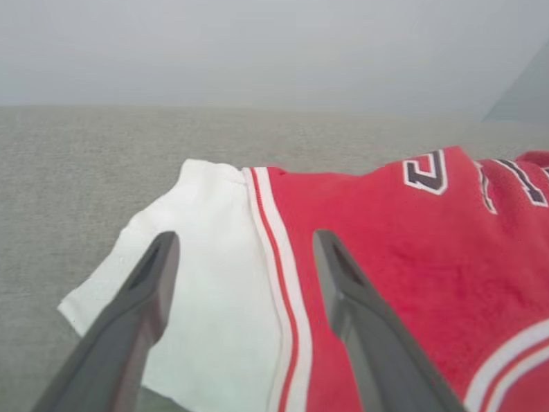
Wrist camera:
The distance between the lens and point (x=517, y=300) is 202 millimetres.
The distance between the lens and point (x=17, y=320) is 182 millimetres.
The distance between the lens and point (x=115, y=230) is 226 millimetres.
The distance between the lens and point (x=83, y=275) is 204 millimetres.
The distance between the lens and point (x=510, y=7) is 435 millimetres.
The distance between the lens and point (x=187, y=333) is 190 millimetres.
